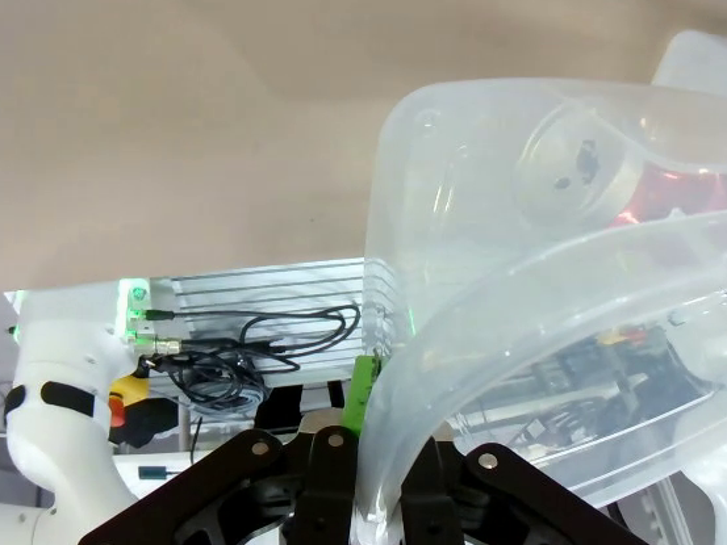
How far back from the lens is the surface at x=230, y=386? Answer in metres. 0.712 metres.
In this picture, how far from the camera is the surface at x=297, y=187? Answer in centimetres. 31.0 centimetres.
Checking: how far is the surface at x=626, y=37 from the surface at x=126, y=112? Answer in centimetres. 31.7 centimetres.
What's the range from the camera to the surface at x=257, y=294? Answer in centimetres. 61.2 centimetres.
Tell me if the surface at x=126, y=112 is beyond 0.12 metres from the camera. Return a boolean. True
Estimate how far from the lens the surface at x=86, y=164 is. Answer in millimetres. 257 millimetres.
